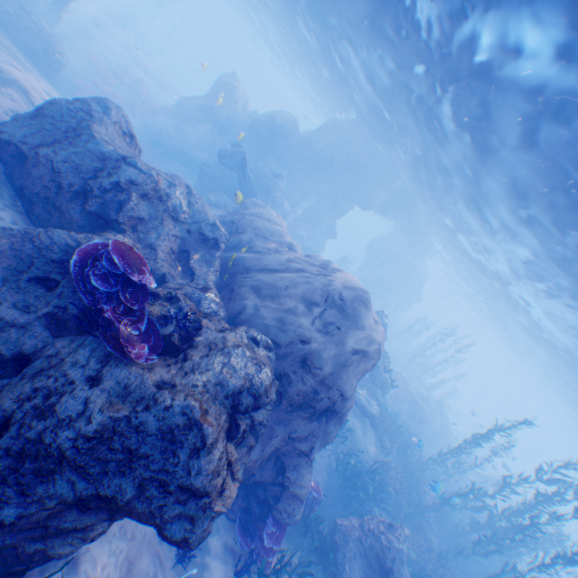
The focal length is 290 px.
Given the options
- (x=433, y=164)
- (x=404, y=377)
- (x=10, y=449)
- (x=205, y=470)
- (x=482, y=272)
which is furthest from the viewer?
(x=482, y=272)

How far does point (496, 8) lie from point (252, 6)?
3426 centimetres

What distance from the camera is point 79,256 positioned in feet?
15.1

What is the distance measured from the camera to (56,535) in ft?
10.8

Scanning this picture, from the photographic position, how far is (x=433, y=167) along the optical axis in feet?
61.5

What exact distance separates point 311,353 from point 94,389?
4.40 meters

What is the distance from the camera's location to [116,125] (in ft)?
26.7

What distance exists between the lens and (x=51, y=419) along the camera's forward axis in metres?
3.25

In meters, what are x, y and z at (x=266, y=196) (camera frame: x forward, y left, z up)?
(23.14, 1.77, 7.41)

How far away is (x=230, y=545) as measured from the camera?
23.5 ft

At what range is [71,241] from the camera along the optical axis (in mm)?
4820

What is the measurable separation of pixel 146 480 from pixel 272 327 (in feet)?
13.6

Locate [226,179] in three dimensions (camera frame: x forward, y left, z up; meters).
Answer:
(21.12, 4.59, 8.02)

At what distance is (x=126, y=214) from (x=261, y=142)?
22.5 m

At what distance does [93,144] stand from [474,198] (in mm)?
18323

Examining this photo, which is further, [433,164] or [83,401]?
[433,164]

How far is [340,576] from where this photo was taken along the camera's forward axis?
8.38 metres

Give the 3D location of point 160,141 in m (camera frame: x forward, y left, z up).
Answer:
(22.98, 10.24, 11.74)

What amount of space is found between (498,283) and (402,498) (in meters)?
19.0

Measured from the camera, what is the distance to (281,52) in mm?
35000

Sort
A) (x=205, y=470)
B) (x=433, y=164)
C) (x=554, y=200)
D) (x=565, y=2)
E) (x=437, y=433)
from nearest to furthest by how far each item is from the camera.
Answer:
(x=205, y=470)
(x=565, y=2)
(x=554, y=200)
(x=433, y=164)
(x=437, y=433)

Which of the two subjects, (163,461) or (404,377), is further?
(404,377)
